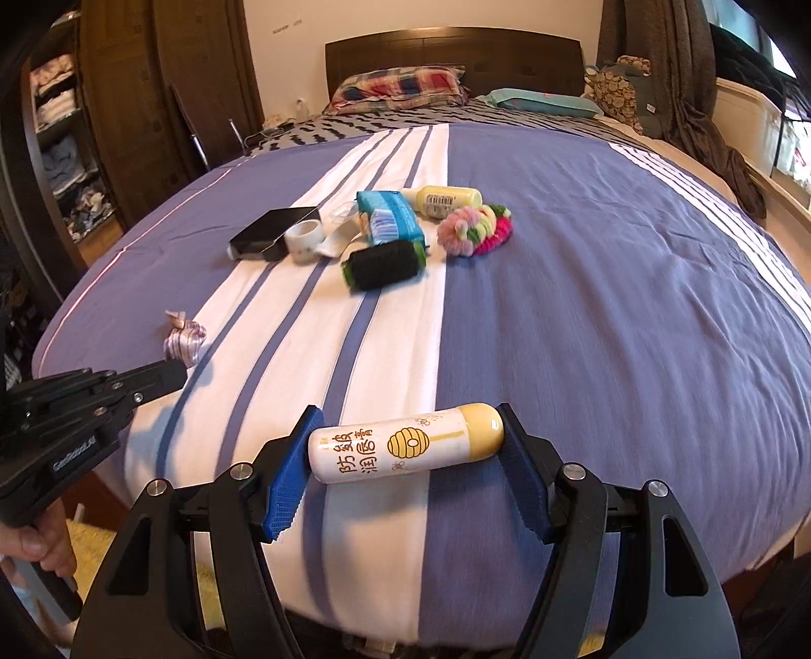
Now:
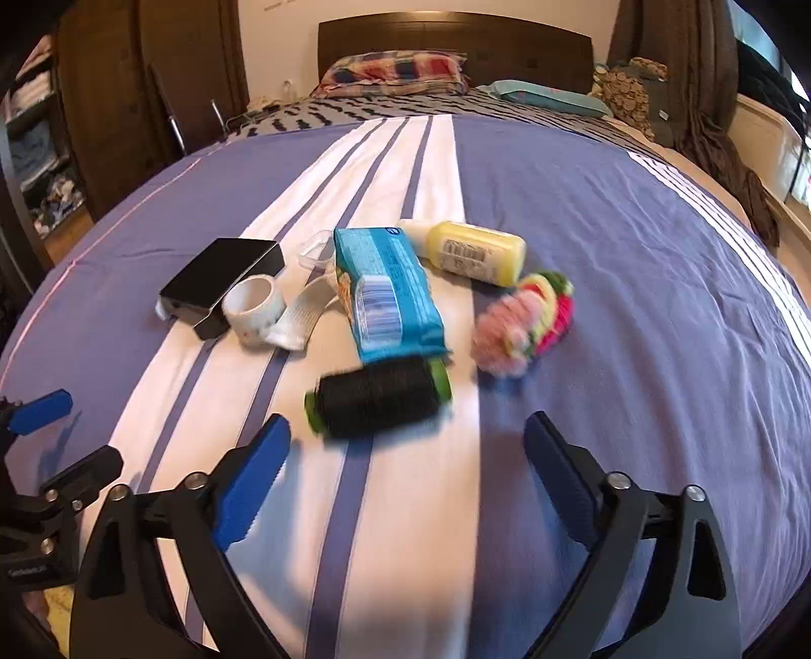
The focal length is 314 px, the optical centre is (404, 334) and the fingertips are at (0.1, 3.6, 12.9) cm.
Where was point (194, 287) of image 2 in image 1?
[258, 234]
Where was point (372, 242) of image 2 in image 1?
[380, 196]
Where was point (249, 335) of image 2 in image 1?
[302, 252]
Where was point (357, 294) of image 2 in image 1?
[372, 219]
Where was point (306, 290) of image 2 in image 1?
[339, 228]
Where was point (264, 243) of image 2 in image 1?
[308, 208]
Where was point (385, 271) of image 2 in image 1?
[388, 208]
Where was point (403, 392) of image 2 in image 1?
[396, 254]
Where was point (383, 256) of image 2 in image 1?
[387, 202]
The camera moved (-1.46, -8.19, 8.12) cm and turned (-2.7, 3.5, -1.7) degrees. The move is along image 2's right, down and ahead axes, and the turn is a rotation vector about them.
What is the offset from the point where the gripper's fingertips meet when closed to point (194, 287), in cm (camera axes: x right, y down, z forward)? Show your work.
Match in image 1: (258, 234)
Lens distortion: too large to triangulate
Depth ≈ 16.9 cm
Right of the camera ≈ -13.7 cm
Down from the camera ≈ -3.1 cm
From the fingertips = (right, down, depth) - fingertips = (-13.7, -3.1, 16.9) - (0.1, 3.6, 12.9) = (-13.8, -6.7, 4.0) cm
If I closed now, would that point be between the fingertips? no
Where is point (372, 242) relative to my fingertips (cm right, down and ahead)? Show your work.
Match in image 1: (380, 196)
Lens distortion: too large to triangulate
Depth ≈ 16.2 cm
Right of the camera ≈ -1.7 cm
Down from the camera ≈ -4.9 cm
From the fingertips = (right, down, depth) - fingertips = (-1.7, -4.9, 16.2) - (0.1, 3.6, 12.9) = (-1.8, -8.5, 3.3) cm
If I closed now, would that point be between the fingertips? no
